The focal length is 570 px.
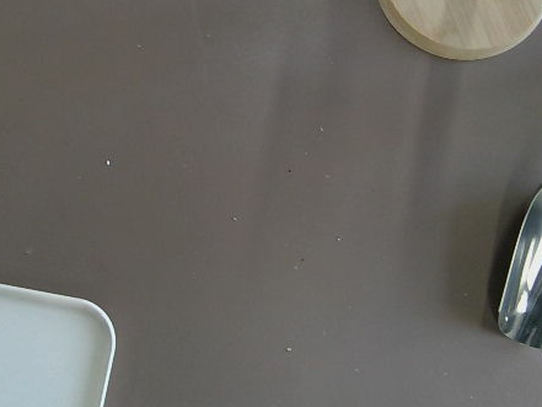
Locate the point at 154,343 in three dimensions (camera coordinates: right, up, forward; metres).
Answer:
(-0.093, -0.111, 0.447)

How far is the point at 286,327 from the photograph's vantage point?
17.93 inches

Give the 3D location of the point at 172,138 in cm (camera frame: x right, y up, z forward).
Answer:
(-8.2, 5.4, 46.6)

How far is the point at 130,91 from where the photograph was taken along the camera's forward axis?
46.8 cm

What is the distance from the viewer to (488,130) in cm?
48.5

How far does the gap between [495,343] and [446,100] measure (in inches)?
7.89

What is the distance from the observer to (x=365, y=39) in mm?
487

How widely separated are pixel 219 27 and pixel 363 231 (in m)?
0.21

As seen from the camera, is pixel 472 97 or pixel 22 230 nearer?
pixel 22 230

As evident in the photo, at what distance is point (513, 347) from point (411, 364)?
8.2cm

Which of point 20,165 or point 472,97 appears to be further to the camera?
point 472,97

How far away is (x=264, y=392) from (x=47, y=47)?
336 millimetres

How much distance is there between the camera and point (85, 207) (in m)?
0.46

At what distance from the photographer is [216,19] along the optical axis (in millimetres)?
480

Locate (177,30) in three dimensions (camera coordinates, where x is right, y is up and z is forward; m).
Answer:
(-0.079, 0.147, 0.477)

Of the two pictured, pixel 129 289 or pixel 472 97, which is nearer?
pixel 129 289

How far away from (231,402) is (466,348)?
19.0 centimetres

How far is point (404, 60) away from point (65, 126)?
11.38 inches

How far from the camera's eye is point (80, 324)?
0.44 meters

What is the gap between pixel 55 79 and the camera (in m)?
0.47

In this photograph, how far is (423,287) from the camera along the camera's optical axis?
0.47 metres
